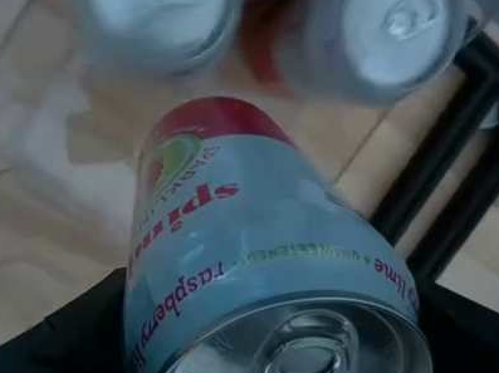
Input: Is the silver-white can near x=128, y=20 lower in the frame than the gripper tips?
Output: no
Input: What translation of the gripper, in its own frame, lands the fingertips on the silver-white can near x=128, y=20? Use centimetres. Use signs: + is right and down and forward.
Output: -4.6, -7.3, +8.7
